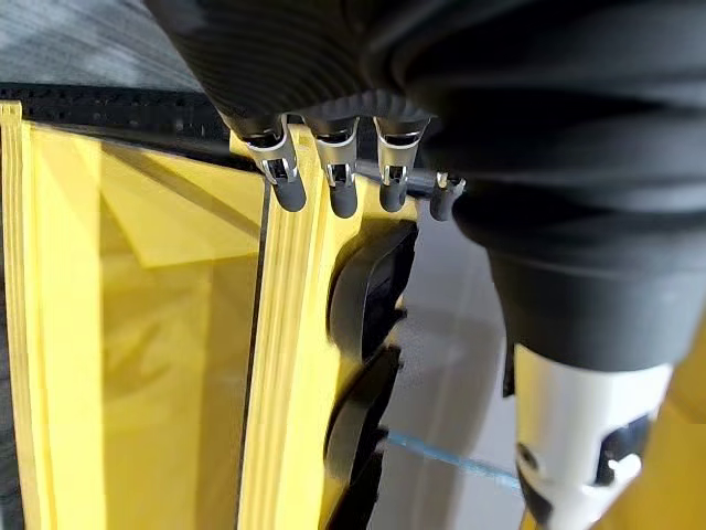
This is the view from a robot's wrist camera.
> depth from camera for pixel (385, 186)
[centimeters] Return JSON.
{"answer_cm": 17.7}
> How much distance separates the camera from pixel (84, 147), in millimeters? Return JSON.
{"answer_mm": 390}
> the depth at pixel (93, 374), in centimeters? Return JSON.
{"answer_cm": 46.3}
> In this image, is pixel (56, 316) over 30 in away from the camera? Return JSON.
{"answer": false}
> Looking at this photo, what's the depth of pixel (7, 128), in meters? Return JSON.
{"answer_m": 0.336}
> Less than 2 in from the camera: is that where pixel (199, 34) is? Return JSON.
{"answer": false}
